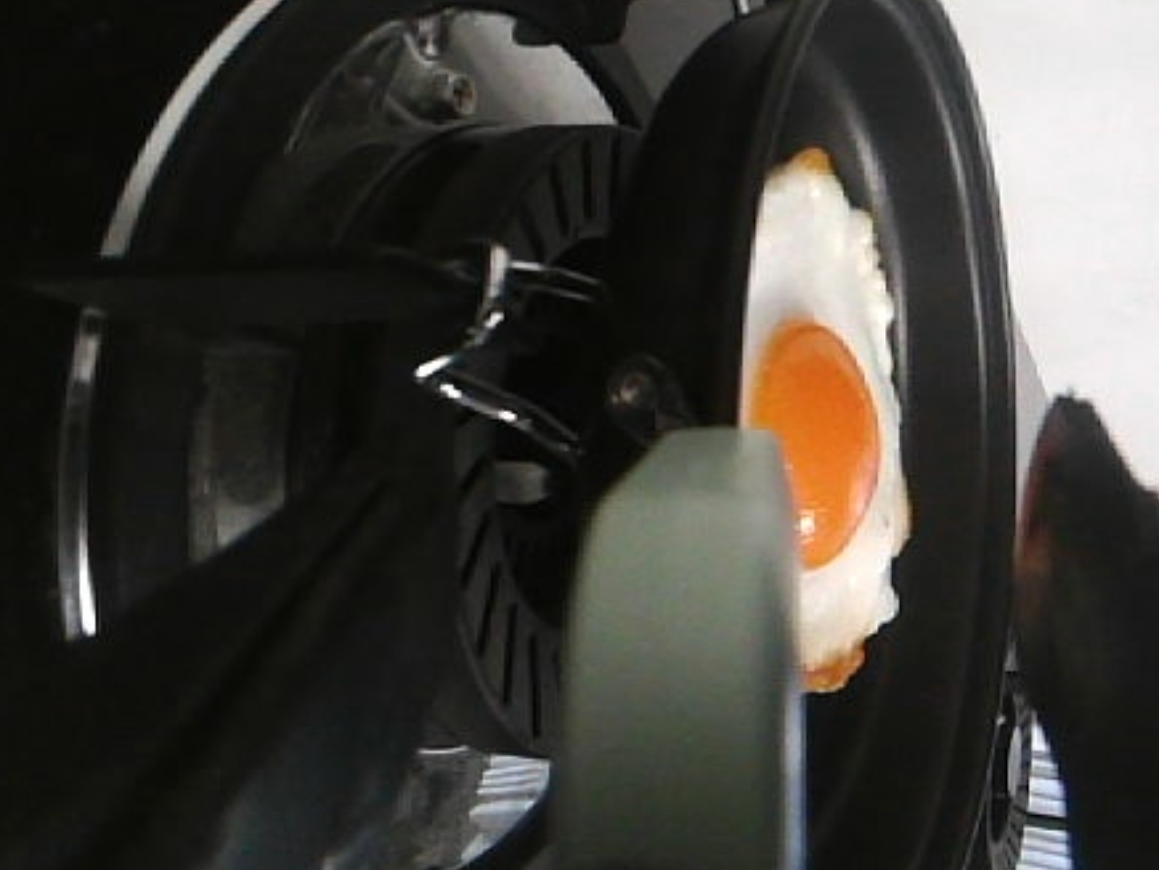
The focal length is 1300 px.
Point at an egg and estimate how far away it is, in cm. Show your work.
Location: (820, 314)
Edges: (800, 155), (842, 684)
Span in the image = sqrt((842 - 800)^2 + (684 - 155)^2) = 531 px
Physical span ≈ 9.6 cm
Distance from the camera = focal length * physical span / span in the image = 1300 * 9.6 / 531 = 23.5 cm
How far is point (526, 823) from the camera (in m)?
0.253
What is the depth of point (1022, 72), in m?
0.570
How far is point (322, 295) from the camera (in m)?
0.140
